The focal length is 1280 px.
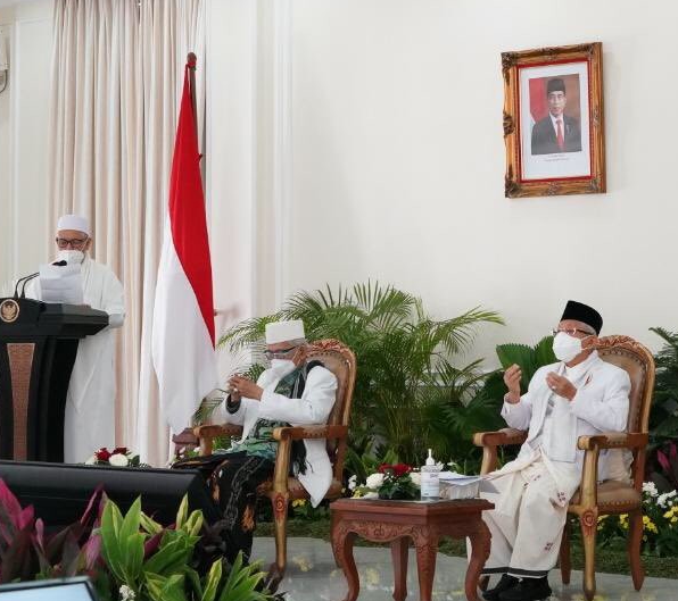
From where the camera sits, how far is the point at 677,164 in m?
7.14

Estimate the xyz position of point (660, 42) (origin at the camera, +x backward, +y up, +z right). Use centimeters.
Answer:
(-720, 145, 180)

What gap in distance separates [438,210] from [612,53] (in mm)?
1394

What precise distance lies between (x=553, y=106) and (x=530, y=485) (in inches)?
112

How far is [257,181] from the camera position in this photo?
8.49 m

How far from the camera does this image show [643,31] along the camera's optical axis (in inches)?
285

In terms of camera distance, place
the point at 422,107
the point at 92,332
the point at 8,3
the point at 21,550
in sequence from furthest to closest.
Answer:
the point at 8,3
the point at 422,107
the point at 92,332
the point at 21,550

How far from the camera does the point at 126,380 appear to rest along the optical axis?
8.92m

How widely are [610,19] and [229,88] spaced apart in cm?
263

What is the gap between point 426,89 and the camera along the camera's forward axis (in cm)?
797

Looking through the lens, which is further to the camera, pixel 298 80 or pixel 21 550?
pixel 298 80

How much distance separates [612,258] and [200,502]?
17.4 ft

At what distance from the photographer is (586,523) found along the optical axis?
537cm

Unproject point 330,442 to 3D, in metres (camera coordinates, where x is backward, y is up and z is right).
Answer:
(-6.37, -0.71, -0.04)

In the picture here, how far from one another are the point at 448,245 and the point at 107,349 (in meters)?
2.27

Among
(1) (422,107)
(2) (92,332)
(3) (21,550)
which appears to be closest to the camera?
(3) (21,550)

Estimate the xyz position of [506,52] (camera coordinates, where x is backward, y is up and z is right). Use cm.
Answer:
(-764, 147, 100)

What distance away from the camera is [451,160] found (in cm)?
786

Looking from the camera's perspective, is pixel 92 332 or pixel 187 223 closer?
pixel 92 332

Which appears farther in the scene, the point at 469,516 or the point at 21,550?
the point at 469,516

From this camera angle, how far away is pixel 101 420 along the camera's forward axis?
663 cm

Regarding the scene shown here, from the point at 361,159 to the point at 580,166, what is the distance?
147cm

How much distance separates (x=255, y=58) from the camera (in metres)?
8.52
